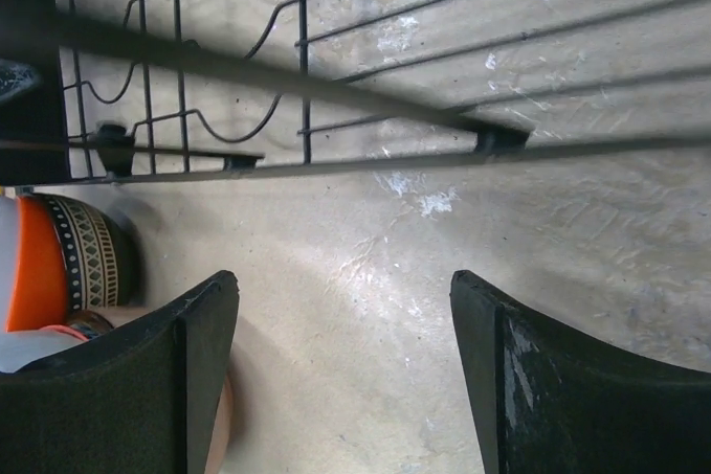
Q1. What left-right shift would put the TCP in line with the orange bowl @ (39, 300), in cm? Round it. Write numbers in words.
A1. Eighteen centimetres left.

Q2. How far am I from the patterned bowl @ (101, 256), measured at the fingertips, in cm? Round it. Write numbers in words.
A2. Twenty-one centimetres.

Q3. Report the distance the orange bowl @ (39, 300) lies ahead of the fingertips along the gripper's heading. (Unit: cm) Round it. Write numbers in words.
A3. Five centimetres.

